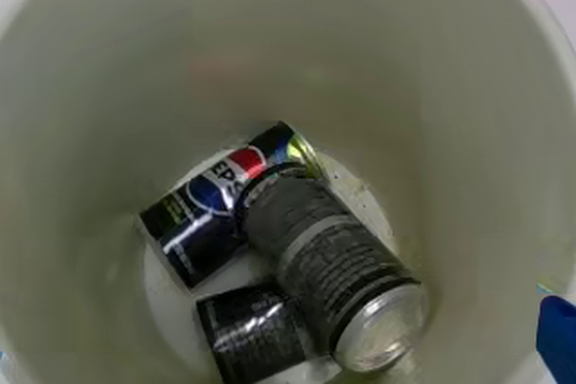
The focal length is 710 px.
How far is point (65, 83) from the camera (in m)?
0.282
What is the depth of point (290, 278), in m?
0.350
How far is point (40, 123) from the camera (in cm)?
27.5
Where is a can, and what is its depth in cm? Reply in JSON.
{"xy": [357, 298], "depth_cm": 31.7}
